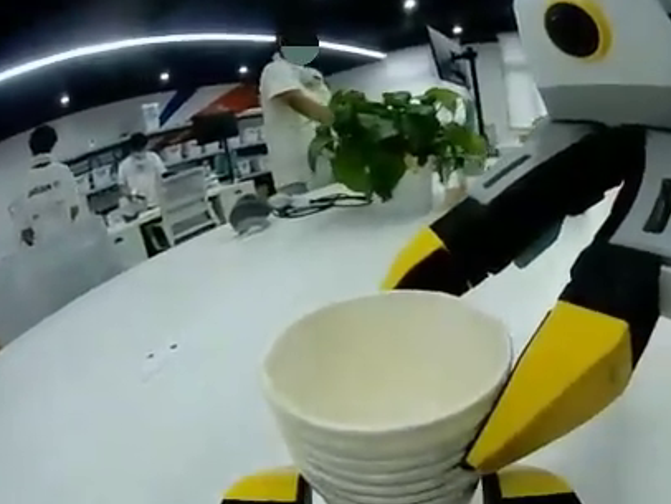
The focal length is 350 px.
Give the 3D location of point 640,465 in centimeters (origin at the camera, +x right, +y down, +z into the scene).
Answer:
(18.0, 12.3, 11.8)

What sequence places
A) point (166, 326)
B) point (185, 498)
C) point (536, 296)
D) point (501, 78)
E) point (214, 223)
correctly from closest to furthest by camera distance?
point (185, 498) < point (536, 296) < point (166, 326) < point (214, 223) < point (501, 78)

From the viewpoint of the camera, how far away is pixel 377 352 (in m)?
0.113

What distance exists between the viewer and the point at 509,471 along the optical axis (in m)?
0.077

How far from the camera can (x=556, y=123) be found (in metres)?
0.130

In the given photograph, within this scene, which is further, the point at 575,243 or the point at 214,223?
the point at 214,223

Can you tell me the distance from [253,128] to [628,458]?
20.161 ft

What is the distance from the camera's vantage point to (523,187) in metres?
0.121

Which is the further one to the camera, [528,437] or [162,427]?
[162,427]

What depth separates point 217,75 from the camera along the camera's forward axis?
5.212 metres

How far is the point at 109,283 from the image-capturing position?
2.623 ft

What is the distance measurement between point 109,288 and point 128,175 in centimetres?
328.1

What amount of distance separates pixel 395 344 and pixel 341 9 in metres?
5.147

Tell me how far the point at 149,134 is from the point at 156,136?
118 millimetres

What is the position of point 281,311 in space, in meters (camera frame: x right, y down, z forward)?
(-0.067, 0.072, 0.426)

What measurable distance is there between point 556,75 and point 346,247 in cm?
52.5

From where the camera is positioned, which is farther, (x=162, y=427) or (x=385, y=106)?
(x=385, y=106)

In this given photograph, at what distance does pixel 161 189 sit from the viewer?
259.8 cm

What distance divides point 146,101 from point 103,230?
16.298 feet

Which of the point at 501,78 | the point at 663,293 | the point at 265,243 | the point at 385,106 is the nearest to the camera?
the point at 663,293

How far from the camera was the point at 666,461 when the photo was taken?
109mm

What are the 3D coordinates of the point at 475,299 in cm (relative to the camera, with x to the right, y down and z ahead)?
(15.3, 5.1, 36.0)

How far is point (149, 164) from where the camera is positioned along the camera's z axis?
3.492 meters
